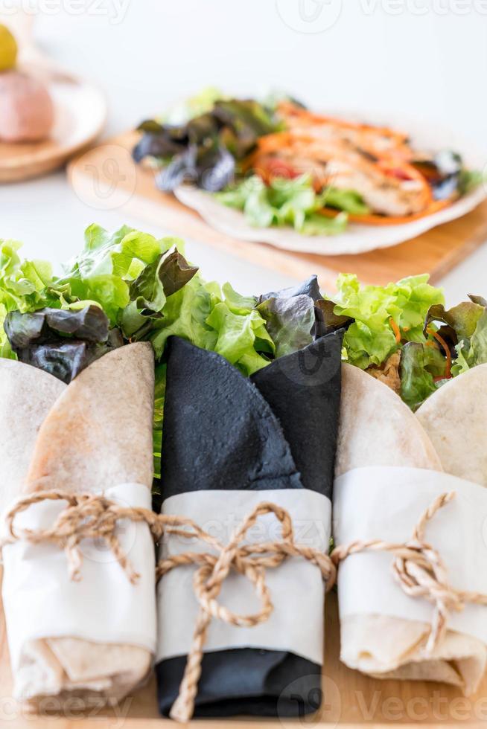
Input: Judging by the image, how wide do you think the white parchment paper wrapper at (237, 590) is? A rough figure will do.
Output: 8 centimetres
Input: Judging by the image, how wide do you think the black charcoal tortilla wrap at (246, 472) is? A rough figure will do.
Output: 7 centimetres
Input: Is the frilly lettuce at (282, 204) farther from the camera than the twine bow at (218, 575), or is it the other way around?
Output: The frilly lettuce
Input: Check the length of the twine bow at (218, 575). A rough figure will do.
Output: 9 centimetres
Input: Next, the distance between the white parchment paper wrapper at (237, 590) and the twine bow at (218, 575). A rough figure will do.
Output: 1 centimetre
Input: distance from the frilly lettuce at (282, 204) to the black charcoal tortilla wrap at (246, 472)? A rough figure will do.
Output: 52 centimetres
